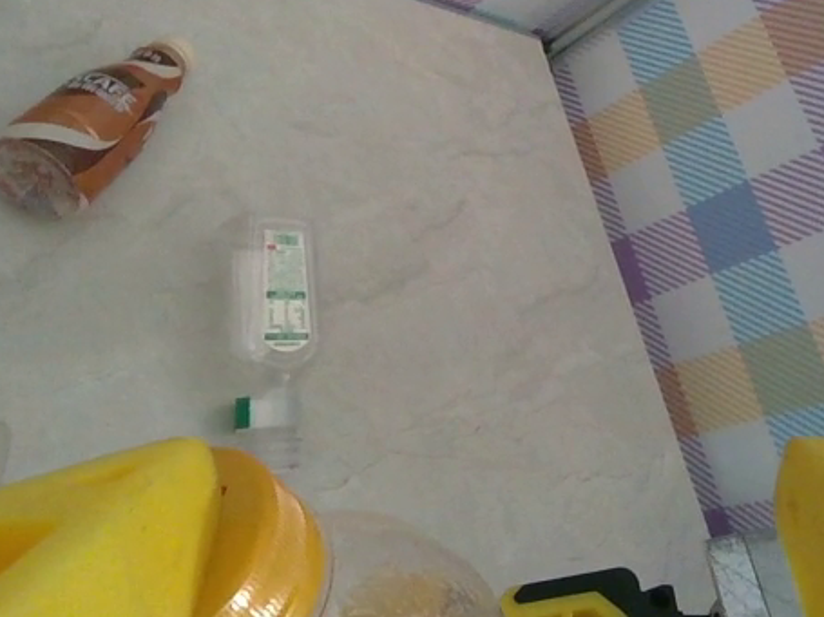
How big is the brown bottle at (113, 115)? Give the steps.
Real span ≈ 15.5 cm
Edges: (3, 198), (190, 58)
Span in pixels = sqrt((190 - 3)^2 + (198 - 58)^2) = 234 px
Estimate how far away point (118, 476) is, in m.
0.078
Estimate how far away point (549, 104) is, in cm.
91.1
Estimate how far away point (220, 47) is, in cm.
56.9
